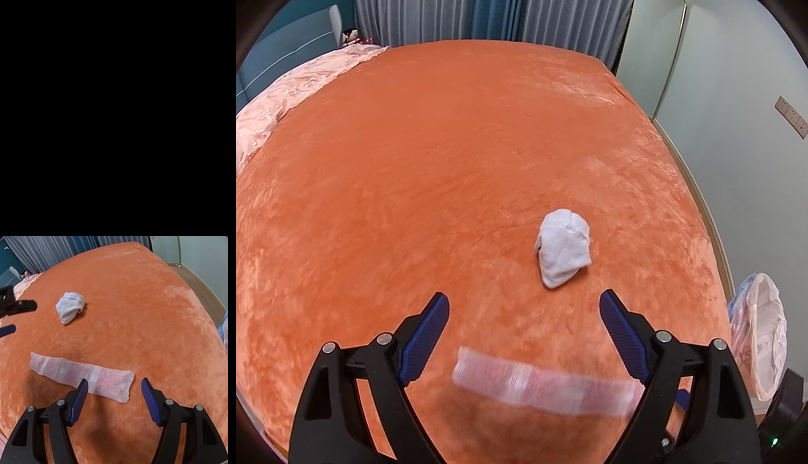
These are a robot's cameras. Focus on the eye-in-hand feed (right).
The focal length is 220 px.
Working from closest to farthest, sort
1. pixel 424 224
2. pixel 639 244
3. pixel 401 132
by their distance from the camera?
pixel 424 224 → pixel 639 244 → pixel 401 132

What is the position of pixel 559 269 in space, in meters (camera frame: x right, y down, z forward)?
(0.033, 0.035, 0.199)

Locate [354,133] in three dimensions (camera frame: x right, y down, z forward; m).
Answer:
(-0.350, -0.205, 0.325)

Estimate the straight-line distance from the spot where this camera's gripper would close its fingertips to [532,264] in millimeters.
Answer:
95

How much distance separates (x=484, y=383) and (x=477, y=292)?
0.09m

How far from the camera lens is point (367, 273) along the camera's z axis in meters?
0.19

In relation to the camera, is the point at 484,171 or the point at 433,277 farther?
the point at 484,171

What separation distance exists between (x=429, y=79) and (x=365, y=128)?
278 millimetres

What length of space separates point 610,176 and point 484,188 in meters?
0.19

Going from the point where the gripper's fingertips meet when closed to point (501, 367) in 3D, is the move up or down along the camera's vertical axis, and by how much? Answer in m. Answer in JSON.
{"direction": "down", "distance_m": 0.081}

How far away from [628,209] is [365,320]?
351 millimetres

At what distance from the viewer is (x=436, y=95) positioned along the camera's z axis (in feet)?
1.38

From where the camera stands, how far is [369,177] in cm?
26.4

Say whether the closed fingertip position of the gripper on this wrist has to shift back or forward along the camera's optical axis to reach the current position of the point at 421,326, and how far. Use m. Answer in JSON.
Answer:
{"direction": "back", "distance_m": 0.051}

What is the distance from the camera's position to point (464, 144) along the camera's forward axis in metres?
0.32

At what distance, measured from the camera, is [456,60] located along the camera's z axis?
1.990ft

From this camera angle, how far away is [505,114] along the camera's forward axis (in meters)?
0.38

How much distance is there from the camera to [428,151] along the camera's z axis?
0.30 meters

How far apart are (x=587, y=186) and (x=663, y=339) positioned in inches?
10.11

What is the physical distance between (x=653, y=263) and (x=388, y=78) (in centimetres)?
90.3

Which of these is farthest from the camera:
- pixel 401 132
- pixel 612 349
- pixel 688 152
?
pixel 688 152

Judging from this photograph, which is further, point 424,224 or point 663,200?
point 663,200

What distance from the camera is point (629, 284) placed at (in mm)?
224

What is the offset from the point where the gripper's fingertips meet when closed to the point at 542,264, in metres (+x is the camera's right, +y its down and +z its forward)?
(0.019, -0.004, 0.074)

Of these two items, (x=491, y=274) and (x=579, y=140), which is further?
(x=579, y=140)

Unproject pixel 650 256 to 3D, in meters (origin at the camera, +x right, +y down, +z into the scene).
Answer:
(0.162, 0.031, 0.246)

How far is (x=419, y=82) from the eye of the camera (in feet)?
1.56
